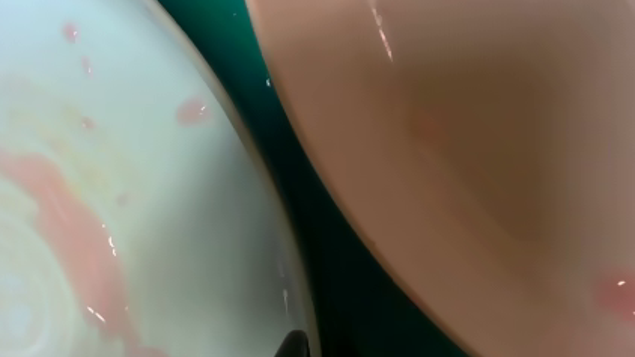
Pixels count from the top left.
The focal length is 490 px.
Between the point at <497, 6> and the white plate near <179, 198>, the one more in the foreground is the point at <497, 6>.
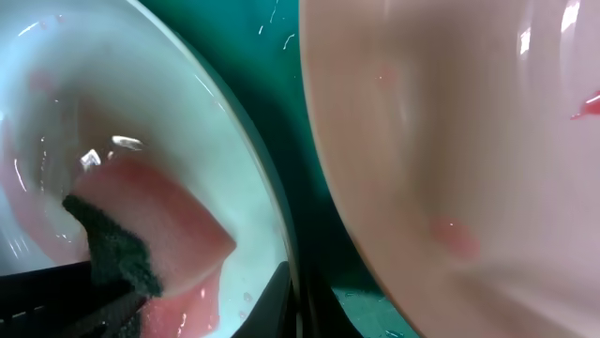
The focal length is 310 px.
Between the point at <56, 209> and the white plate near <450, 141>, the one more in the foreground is the white plate near <450, 141>.
